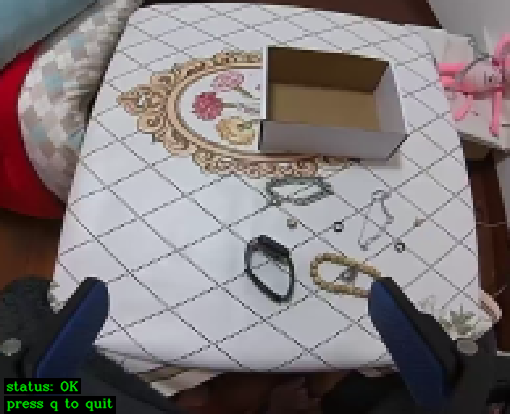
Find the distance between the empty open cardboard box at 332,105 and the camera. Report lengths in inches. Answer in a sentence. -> The empty open cardboard box at 332,105 is at a depth of 16.5 inches.
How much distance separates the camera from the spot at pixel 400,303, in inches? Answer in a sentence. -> The spot at pixel 400,303 is at a depth of 3.6 inches.
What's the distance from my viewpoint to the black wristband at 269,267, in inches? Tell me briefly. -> The black wristband at 269,267 sits 13.9 inches from the camera.
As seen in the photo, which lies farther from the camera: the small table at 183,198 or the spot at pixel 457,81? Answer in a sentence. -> In this photo, of the small table at 183,198 and the spot at pixel 457,81, the more distant one is the spot at pixel 457,81.
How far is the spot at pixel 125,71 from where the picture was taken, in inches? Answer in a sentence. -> The spot at pixel 125,71 lies at roughly 16.7 inches from the camera.
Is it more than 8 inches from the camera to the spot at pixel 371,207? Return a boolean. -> True
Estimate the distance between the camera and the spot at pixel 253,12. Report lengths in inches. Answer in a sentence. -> The distance between the lens and the spot at pixel 253,12 is 18.8 inches.
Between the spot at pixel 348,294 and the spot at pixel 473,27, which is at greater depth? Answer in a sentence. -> Between the spot at pixel 348,294 and the spot at pixel 473,27, the greater distance from the camera belongs to the spot at pixel 473,27.
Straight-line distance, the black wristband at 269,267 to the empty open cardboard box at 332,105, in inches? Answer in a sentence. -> The distance separating the black wristband at 269,267 and the empty open cardboard box at 332,105 is roughly 9.4 inches.
